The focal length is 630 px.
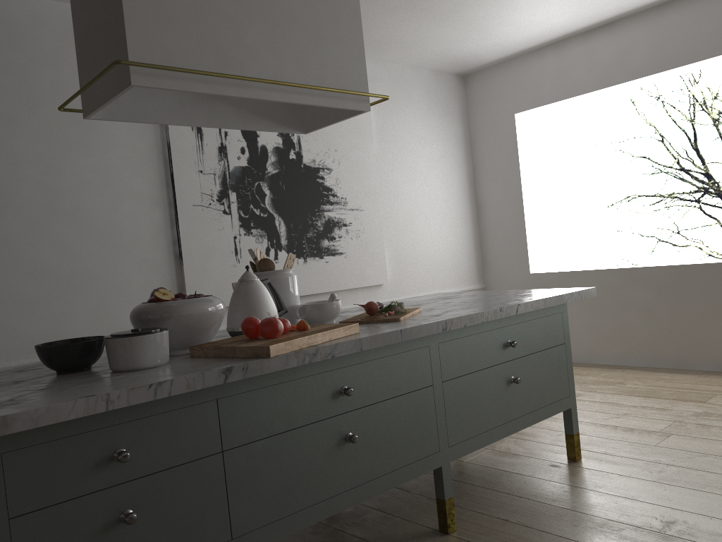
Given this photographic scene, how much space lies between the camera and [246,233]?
3726mm

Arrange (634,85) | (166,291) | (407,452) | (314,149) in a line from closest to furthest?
(166,291) → (407,452) → (314,149) → (634,85)

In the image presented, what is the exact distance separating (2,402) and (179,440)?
0.38 m

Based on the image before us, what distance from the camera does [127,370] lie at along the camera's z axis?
5.07 ft

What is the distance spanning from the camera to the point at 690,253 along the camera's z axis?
4.42m

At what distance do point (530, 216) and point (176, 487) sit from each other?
13.3ft

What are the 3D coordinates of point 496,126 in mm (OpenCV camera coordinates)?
(1096, -1164, 5050)

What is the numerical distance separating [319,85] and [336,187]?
2.05m

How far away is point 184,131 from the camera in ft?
11.5

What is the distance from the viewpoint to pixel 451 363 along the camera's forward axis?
2.13 meters

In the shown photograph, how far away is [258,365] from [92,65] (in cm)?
111

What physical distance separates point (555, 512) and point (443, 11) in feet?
9.50

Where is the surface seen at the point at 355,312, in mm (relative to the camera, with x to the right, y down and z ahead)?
(-25, 172, 2564)

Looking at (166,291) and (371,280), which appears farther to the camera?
(371,280)

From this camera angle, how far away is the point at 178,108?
7.32 ft

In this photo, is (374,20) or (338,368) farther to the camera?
(374,20)

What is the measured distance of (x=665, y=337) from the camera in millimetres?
4201

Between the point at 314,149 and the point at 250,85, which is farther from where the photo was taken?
the point at 314,149

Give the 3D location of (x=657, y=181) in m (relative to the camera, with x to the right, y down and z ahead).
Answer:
(2.16, -0.65, 4.55)

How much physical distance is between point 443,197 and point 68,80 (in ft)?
9.33

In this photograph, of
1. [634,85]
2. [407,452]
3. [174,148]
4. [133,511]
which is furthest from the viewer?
[634,85]

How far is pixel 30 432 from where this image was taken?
1.27 m

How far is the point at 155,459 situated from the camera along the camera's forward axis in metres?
1.43
